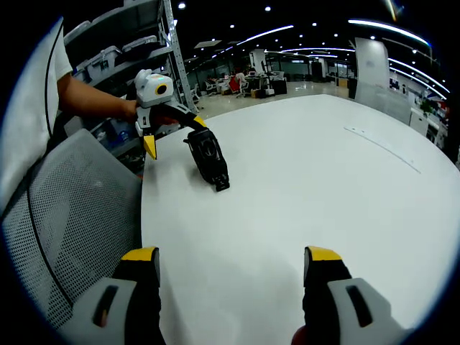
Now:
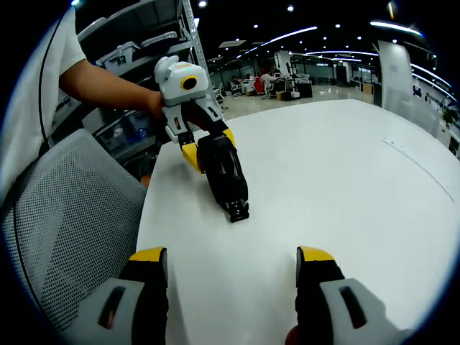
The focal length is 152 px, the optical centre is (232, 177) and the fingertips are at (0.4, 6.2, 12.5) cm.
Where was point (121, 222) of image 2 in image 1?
[123, 211]
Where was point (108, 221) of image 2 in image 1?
[111, 211]
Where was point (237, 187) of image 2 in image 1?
[219, 165]
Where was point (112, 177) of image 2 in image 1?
[111, 171]
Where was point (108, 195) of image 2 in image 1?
[109, 187]
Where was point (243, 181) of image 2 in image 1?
[223, 161]
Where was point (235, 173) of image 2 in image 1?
[217, 156]
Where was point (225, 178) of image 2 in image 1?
[210, 159]
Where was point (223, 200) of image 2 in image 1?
[210, 177]
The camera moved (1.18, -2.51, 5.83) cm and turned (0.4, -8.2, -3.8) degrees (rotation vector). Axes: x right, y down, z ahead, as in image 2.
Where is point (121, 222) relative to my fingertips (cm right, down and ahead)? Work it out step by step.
Match in image 1: (123, 211)
Lens distortion: too large to triangulate
Depth by eye ~ 19.4 cm
Right of the camera ~ -18.5 cm
Down from the camera ~ 7.4 cm
Offset = (right, down, depth) - fingertips = (-18.5, 7.4, 19.4) - (0.4, 6.2, 12.5) = (-18.9, 1.2, 6.9) cm
Between the fingers? no
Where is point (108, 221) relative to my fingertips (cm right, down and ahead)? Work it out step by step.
Match in image 1: (111, 211)
Lens distortion: too large to triangulate
Depth by eye ~ 17.1 cm
Right of the camera ~ -19.3 cm
Down from the camera ~ 6.9 cm
Offset = (right, down, depth) - fingertips = (-19.3, 6.9, 17.1) - (0.4, 6.2, 12.5) = (-19.7, 0.7, 4.6) cm
Between the fingers? no
